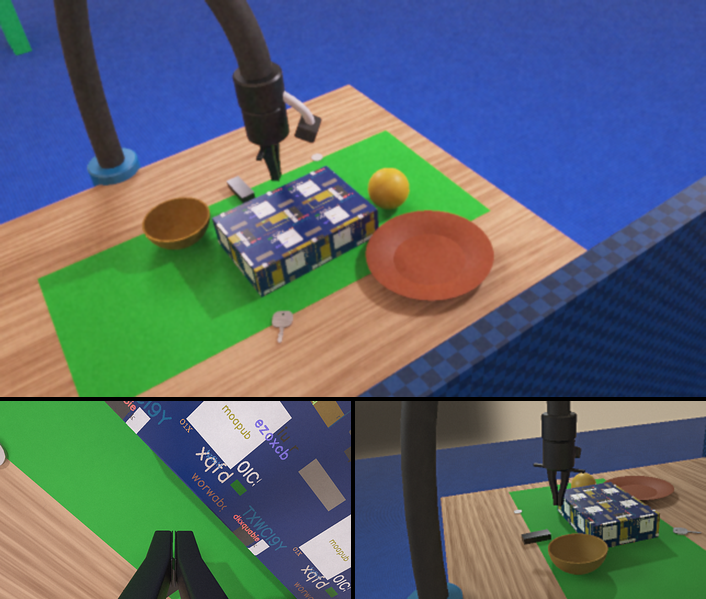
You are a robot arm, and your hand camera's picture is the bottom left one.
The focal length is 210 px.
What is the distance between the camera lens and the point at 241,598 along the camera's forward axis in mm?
189

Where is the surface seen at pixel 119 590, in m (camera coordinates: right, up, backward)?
(-0.052, -0.083, -0.192)

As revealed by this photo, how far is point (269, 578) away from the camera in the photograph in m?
0.179

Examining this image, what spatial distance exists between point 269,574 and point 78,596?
0.572ft

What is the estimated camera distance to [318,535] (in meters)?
0.100

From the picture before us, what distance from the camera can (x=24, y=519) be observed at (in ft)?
0.547

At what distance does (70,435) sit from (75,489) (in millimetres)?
38

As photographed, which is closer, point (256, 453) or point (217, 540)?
point (256, 453)

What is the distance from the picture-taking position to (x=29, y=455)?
146 millimetres

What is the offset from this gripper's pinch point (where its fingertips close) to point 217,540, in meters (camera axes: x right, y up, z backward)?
(0.034, -0.010, -0.060)

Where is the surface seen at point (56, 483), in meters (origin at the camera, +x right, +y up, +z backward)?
(-0.087, 0.012, -0.153)

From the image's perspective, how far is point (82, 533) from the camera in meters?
0.169

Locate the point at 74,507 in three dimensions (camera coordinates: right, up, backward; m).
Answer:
(-0.077, -0.006, -0.160)

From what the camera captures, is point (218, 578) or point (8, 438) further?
point (218, 578)

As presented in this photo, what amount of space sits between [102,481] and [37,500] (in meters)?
0.055

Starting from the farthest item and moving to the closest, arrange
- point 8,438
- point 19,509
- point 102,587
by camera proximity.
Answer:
point 102,587
point 19,509
point 8,438

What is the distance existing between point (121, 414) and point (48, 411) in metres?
0.082

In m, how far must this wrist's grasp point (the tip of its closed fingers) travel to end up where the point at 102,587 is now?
0.122

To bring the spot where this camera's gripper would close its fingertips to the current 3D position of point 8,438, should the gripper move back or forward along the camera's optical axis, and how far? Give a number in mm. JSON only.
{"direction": "forward", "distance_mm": 36}

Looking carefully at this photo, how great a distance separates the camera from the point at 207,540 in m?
0.167

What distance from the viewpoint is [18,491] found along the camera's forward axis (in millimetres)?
157

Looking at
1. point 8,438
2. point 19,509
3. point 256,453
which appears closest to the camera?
point 256,453

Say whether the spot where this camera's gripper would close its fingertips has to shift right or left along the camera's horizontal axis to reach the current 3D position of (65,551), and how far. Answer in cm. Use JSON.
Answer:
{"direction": "left", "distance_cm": 9.2}

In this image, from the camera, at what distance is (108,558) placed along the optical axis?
7.02 inches

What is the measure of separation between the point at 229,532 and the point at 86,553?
0.391ft

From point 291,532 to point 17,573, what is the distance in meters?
0.221
